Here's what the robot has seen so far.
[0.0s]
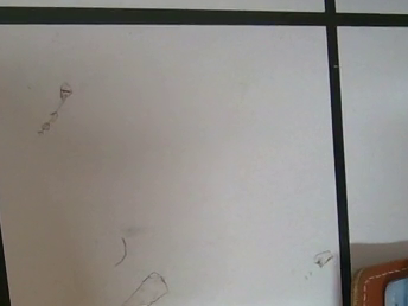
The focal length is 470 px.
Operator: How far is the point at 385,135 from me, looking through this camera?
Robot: 6 inches
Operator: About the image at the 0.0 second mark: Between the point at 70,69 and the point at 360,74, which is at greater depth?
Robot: the point at 360,74
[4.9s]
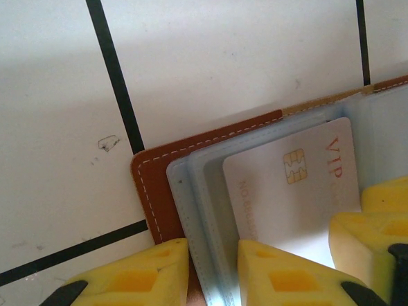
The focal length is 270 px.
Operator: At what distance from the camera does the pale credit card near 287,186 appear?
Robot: 4 inches
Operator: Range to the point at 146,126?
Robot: 3 inches
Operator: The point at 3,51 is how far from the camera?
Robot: 3 inches
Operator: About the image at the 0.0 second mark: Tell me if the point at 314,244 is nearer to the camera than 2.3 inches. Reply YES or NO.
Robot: NO
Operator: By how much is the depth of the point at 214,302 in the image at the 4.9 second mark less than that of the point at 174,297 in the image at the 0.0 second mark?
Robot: 1 inch
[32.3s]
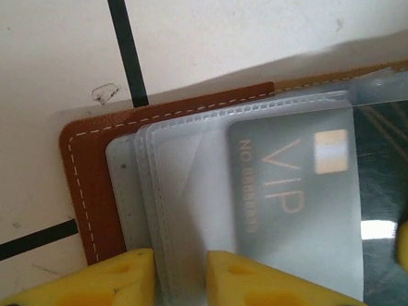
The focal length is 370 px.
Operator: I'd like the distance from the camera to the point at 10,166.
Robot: 3 inches
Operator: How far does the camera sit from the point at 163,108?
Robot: 4 inches
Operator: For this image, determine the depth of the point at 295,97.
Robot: 4 inches
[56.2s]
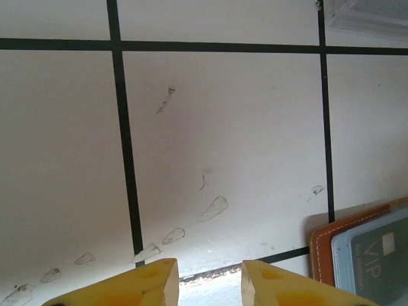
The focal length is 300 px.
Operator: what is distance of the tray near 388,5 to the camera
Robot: 6 inches
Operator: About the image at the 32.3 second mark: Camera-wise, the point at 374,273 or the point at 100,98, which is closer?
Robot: the point at 100,98
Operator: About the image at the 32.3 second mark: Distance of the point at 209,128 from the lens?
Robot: 3 inches
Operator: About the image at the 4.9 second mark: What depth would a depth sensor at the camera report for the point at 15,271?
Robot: 3 inches
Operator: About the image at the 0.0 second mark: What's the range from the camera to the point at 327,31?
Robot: 6 inches
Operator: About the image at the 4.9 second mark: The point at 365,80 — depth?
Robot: 5 inches
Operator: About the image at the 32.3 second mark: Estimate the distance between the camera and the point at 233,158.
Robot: 4 inches
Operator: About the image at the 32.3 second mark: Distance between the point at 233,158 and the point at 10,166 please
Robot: 2 inches
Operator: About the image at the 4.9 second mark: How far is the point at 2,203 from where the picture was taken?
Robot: 3 inches
